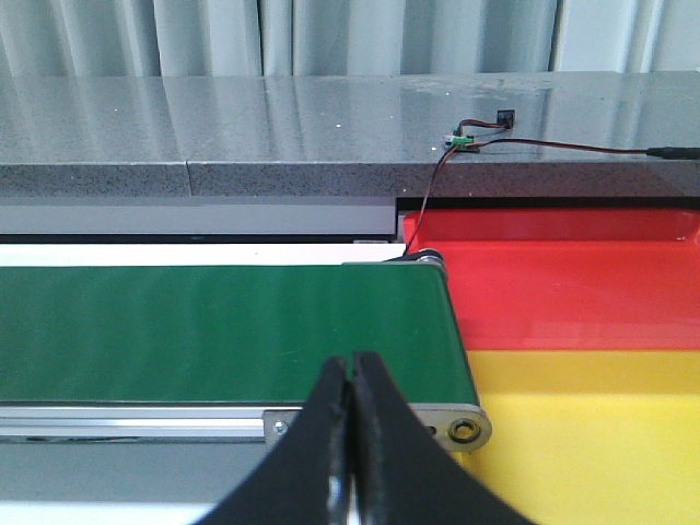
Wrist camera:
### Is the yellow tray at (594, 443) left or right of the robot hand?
Right

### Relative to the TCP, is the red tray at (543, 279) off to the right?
Yes

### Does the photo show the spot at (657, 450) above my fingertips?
No

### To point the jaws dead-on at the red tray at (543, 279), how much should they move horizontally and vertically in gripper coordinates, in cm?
18.2 centimetres to the right and 13.7 centimetres down

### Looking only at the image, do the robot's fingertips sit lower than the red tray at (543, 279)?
Yes

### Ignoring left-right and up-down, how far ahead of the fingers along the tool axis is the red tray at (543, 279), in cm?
About 37.7 centimetres

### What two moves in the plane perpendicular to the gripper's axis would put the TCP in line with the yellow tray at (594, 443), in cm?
14.7 centimetres to the right and 15.7 centimetres down

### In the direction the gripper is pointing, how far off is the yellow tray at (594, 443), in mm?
About 173 millimetres

